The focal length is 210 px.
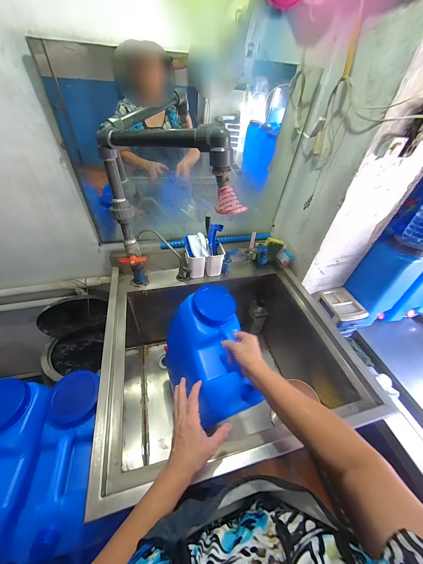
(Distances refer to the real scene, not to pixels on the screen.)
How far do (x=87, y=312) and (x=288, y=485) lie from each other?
85.2 centimetres

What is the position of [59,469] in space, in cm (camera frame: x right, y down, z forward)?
(-31.0, 38.4, 43.4)

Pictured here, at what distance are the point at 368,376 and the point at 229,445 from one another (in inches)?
16.84

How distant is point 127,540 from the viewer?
0.974 feet

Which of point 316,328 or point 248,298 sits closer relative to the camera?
point 316,328

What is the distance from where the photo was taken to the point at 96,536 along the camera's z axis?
1.395ft

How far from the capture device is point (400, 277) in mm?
844

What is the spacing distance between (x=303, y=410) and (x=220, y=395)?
19.7 centimetres

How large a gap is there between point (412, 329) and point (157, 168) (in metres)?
1.757

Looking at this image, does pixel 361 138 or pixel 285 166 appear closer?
pixel 361 138

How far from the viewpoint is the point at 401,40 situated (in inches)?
17.46

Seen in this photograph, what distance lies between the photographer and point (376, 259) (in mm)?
871

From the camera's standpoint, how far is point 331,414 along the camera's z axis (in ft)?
1.193

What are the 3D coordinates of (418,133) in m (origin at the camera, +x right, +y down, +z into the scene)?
(0.515, -0.370, 0.526)

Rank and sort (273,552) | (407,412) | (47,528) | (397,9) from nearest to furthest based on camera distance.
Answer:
(273,552) → (47,528) → (397,9) → (407,412)

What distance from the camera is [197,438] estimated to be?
0.376 meters

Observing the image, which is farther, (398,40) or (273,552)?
(398,40)

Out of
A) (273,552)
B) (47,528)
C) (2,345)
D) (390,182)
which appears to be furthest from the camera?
(2,345)

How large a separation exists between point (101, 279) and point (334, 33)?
1.106 metres

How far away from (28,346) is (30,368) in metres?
0.149

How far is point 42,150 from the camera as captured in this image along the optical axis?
1.993 feet

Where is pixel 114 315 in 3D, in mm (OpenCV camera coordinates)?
(-314, 108, 690)

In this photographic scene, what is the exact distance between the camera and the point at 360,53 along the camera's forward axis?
21.05 inches
